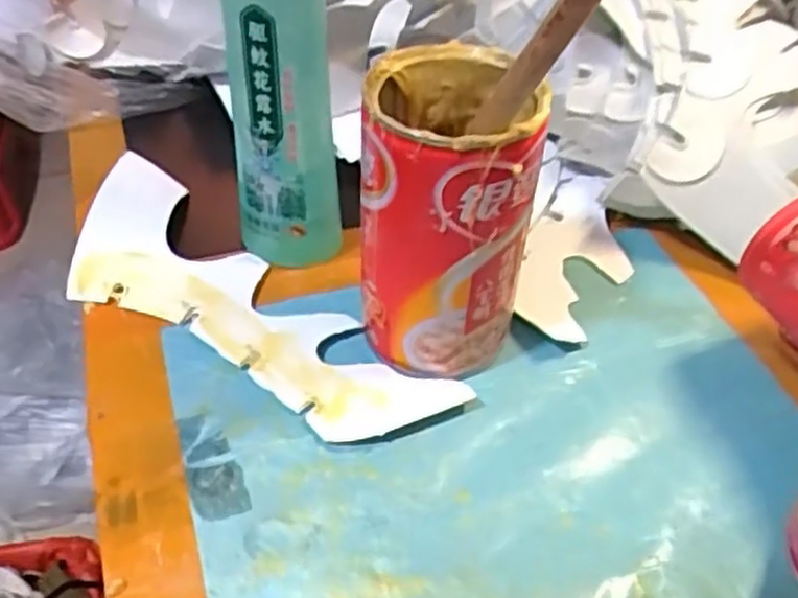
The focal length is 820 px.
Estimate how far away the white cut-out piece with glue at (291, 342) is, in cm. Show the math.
Edge pixels: (108, 172), (451, 409)
Actual size ≈ 18.4 cm
Size in the image = √((451 - 108)² + (409 - 172)²) = 417 px
Distance = focal length · actual size / size in the image = 820 · 18.4 / 417 = 36.2 cm
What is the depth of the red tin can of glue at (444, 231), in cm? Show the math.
Edge pixels: (459, 42), (448, 379)
Actual size ≈ 13.0 cm
Size in the image = √((459 - 448)² + (379 - 42)²) = 337 px
Distance = focal length · actual size / size in the image = 820 · 13.0 / 337 = 31.6 cm
